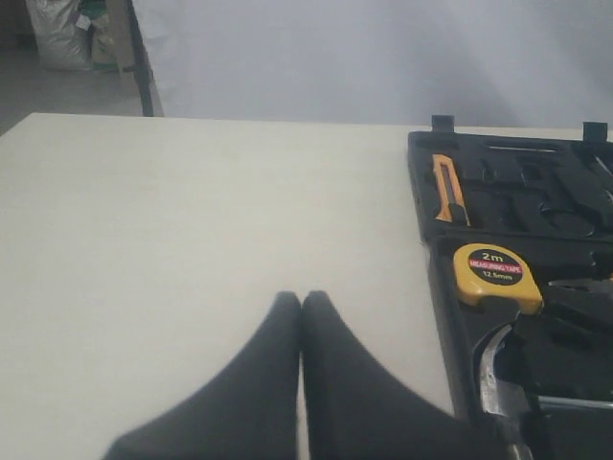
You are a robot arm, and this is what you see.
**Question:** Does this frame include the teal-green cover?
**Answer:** No.

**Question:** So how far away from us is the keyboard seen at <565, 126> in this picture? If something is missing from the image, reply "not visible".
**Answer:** not visible

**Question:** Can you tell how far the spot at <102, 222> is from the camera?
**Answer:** 17.6 in.

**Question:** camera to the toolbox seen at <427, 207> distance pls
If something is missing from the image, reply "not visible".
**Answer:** 16.1 in.

